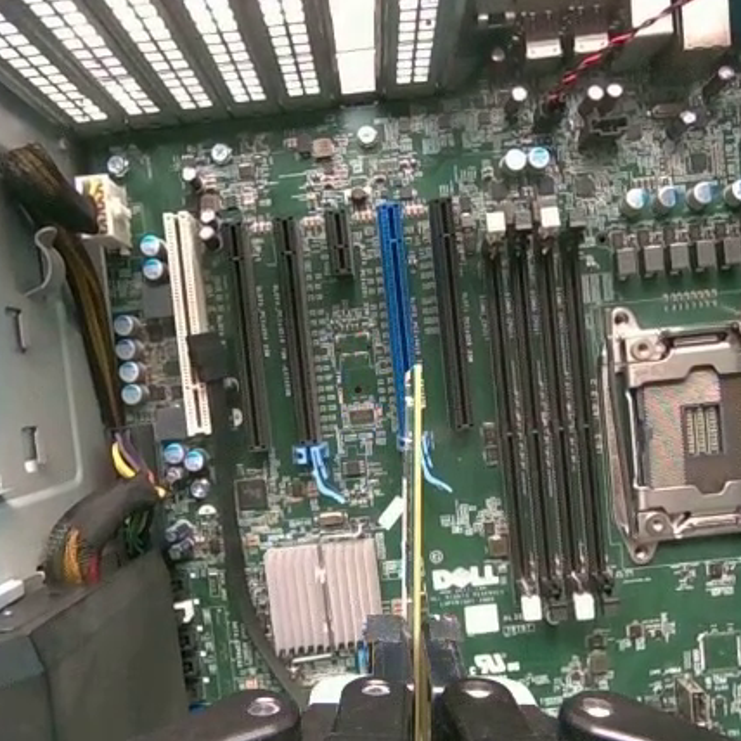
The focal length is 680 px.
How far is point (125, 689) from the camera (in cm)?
20.6
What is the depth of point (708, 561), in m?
0.275
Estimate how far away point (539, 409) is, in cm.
27.0
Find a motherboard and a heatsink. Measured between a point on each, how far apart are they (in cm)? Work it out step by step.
Motherboard: at (674, 473), depth ≈ 27.0 cm
Heatsink: at (324, 586), depth ≈ 27.1 cm
Offset across the image ≈ 14.6 cm
Depth offset = 27.1 - 27.0 = 0.1 cm
Total distance = sqrt(offset across the image^2 + depth offset^2) = sqrt(14.6^2 + 0.1^2) = 14.6 cm
